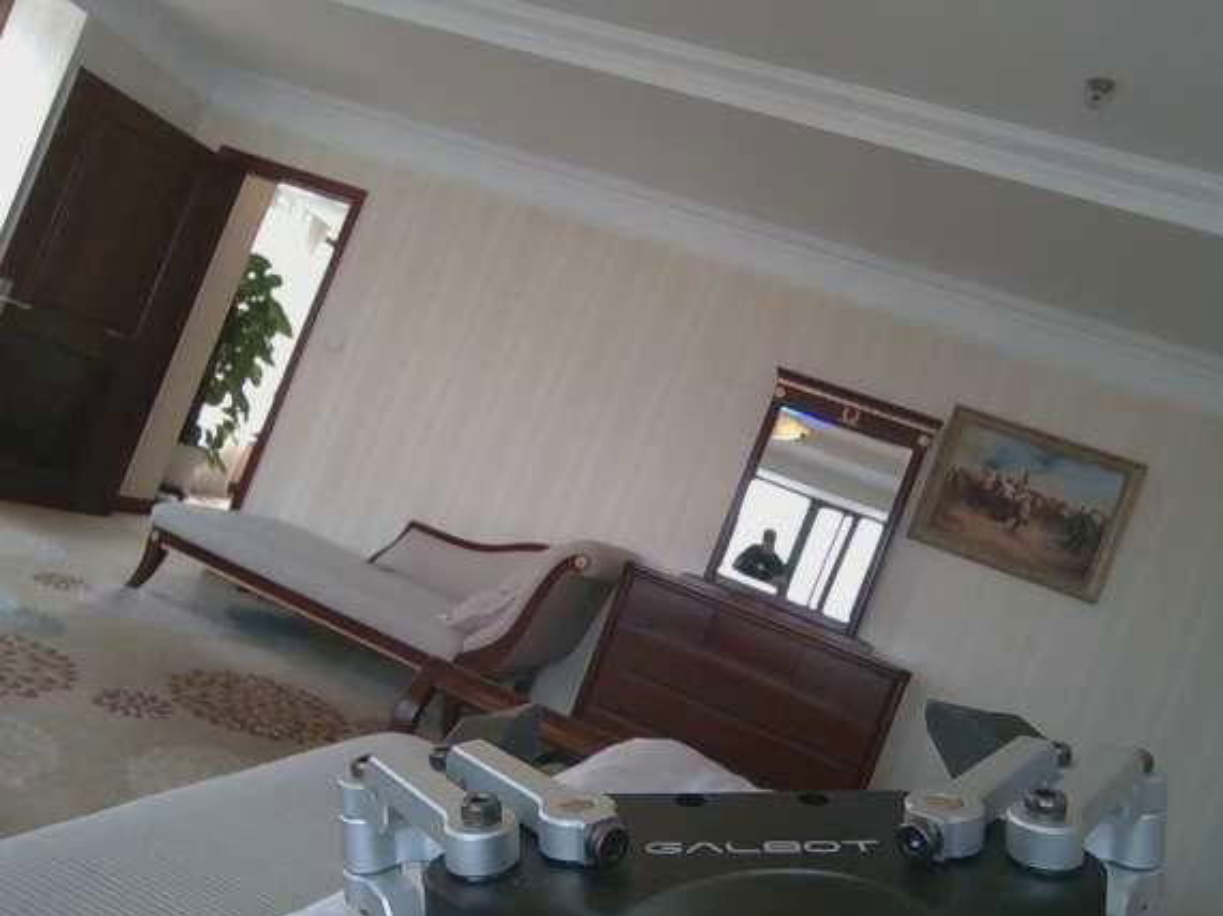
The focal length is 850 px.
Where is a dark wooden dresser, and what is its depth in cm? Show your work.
Pixel: (775, 696)
Edge pixels: (604, 637), (882, 739)
Size in pixels = sqrt((882 - 604)^2 + (739 - 637)^2) = 296 px
Actual size ≈ 111.1 cm
Depth = focal length * actual size / size in pixels = 850 * 111.1 / 296 = 319.0 cm
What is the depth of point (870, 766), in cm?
309.4
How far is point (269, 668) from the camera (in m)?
3.099
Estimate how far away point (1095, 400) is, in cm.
349.7
